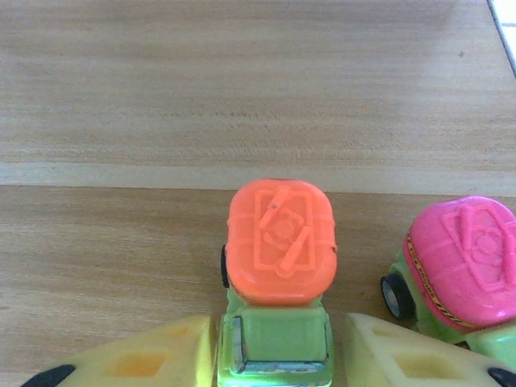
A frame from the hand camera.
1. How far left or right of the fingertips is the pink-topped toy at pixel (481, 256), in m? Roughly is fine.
0.04 m right
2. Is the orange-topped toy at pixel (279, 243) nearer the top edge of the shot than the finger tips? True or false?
true
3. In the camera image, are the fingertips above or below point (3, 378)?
above
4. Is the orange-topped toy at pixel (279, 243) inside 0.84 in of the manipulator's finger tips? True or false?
false
